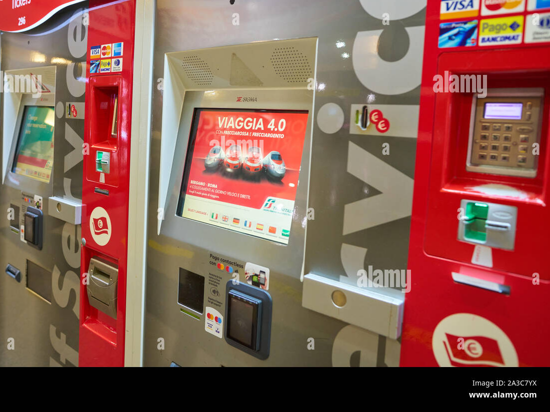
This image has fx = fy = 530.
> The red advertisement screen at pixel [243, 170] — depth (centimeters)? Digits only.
114.4
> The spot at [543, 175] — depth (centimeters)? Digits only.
77.3
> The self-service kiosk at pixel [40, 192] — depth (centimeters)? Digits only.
160.0
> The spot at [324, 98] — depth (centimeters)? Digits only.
95.8
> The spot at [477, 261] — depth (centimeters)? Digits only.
81.9
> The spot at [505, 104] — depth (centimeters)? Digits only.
81.0
